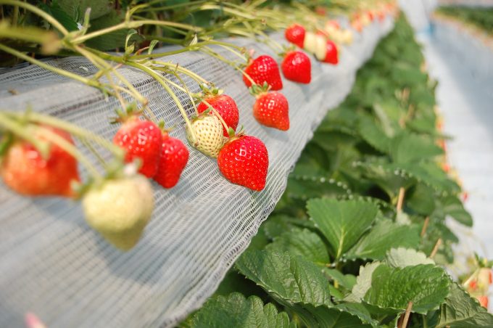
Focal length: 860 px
### distance from camera to the strawberry stem near <169, 92>?
57.5cm

### Please estimate how far the strawberry stem near <169, 92> lies from the green leaf near <286, 277>.
20.8cm

### Which is closer to where the photo was taken from, the strawberry near <119, 209> or the green leaf near <286, 277>?
the strawberry

### Need depth of the red strawberry near <141, 143> from the camera.
49.0cm

### I need the depth offset of the spot at <222, 104> relative to the spot at <170, 264>, please.
13.5cm

### camera to the spot at <169, 227> distance pls
50.9cm

### Distance, the red strawberry near <141, 143> to the strawberry near <119, 209>?
7.2cm

